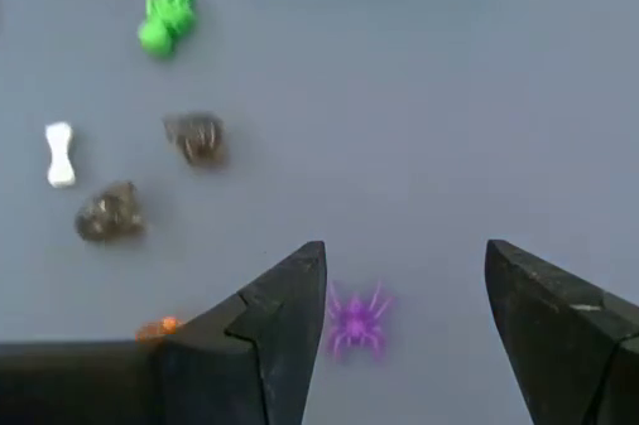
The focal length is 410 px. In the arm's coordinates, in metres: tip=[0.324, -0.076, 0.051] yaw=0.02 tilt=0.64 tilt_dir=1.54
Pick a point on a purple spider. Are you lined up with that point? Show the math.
Purple spider: at (358, 320)
Going straight down, the gripper lands at: (387, 283)
Offset right in the picture ≈ -0.011 m
Offset up in the picture ≈ -0.014 m
Picture right, in the arm's axes = (cos(yaw), sin(yaw)) = (cos(0.02), sin(0.02)) = (1.000, 0.020)
Picture up, in the arm's axes = (-sin(yaw), cos(yaw)) = (-0.020, 1.000)
Move = offset right * picture right + offset up * picture up = -0.011 * (1.000, 0.020) + (-0.014) * (-0.020, 1.000) = (-0.011, -0.014) m
Target = tip + move = (0.324, -0.076) + (-0.011, -0.014) = (0.313, -0.090) m
Distance to move = sqrt((-0.011)^2 + (-0.014)^2) = 0.018 m
Lined up (within 0.02 m)? 0.018 < 0.02, so yes
